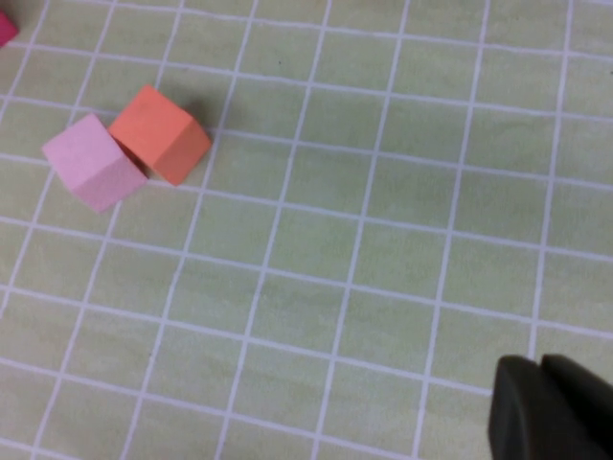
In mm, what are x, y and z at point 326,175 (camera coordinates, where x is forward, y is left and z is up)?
(347, -13, 40)

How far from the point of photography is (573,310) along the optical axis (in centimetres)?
30.9

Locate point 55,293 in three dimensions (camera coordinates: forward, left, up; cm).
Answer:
(34.7, 14.8, -3.0)

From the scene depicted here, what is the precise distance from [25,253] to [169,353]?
0.11 meters

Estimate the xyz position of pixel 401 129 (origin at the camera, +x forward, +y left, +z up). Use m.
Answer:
(0.349, -0.058, 0.068)

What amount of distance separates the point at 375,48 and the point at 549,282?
0.18 metres

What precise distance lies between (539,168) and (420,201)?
6.9 cm

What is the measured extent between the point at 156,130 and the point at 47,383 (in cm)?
15.6

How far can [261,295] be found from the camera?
33.1cm

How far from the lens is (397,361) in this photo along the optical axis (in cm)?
31.3

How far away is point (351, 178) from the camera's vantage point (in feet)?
1.13

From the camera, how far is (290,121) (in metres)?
0.36

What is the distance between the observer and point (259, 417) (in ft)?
1.03

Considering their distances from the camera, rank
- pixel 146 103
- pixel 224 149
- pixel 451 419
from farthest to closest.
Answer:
pixel 224 149 → pixel 146 103 → pixel 451 419

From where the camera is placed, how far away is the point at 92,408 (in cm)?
32.7

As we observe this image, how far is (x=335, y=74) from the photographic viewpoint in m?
0.36

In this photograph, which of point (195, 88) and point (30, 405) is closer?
point (30, 405)

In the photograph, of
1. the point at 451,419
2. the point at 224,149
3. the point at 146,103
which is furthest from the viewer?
the point at 224,149

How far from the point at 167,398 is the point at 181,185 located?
12.6 cm

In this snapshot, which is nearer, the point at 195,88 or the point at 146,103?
the point at 146,103

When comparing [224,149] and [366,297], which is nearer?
[366,297]

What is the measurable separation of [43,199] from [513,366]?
12.95 inches

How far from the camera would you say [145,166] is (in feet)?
1.17
